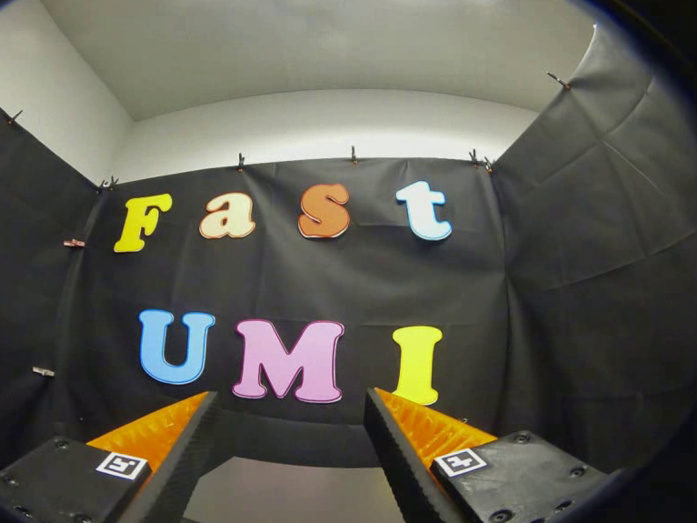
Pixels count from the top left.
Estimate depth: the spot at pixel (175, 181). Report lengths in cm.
The spot at pixel (175, 181) sits about 109.7 centimeters away.
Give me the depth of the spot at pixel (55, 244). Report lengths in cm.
I'd say 87.6 centimeters.
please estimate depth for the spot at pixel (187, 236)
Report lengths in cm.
It's about 96.2 centimeters away.
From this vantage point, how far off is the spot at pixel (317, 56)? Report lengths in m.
Around 1.652 meters.
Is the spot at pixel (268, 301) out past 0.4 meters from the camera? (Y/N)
Y
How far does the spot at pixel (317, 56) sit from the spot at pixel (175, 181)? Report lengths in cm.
roughly 151.6 centimeters
